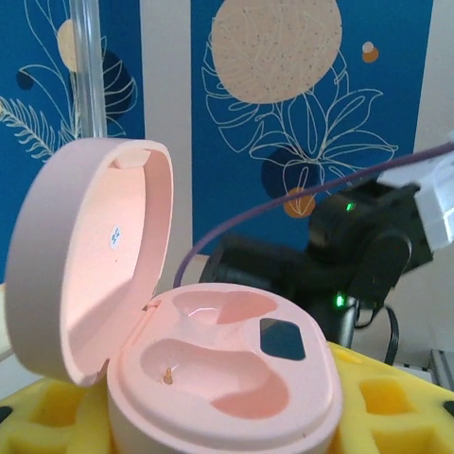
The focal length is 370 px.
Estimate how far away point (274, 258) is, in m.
0.264
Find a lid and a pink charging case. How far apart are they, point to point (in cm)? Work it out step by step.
Lid: pixel (89, 243), depth ≈ 6.9 cm
Pink charging case: pixel (215, 368), depth ≈ 6.6 cm
Difference across the image ≈ 3.2 cm
Depth difference = 6.9 - 6.6 = 0.3 cm
Distance = √(difference across the image² + depth difference²) = √(3.2² + 0.3²) = 3.2 cm
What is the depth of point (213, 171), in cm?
77.2
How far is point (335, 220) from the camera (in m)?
0.265
